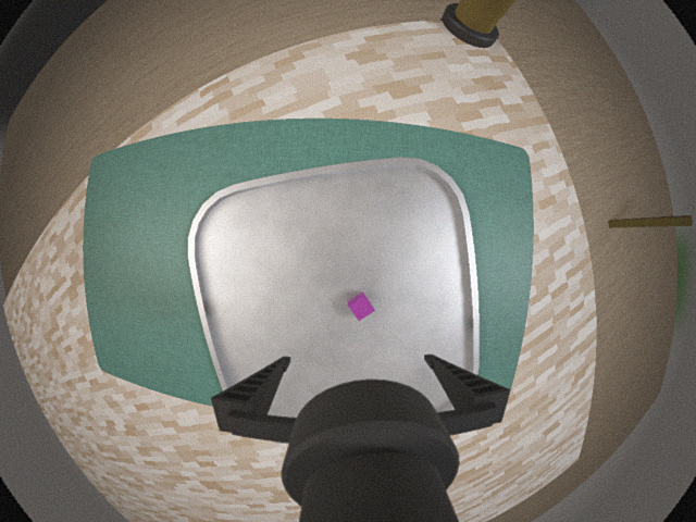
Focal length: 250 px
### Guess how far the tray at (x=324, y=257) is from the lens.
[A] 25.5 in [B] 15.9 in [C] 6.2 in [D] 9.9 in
D

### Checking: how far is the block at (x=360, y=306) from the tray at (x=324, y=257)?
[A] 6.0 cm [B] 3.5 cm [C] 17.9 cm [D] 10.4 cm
A

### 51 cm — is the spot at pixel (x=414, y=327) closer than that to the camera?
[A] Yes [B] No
A

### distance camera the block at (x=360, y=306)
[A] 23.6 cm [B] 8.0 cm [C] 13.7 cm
A

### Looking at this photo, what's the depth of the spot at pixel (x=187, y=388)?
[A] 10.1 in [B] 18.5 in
A

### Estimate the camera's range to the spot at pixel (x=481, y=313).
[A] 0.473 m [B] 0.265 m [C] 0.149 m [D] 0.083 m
B

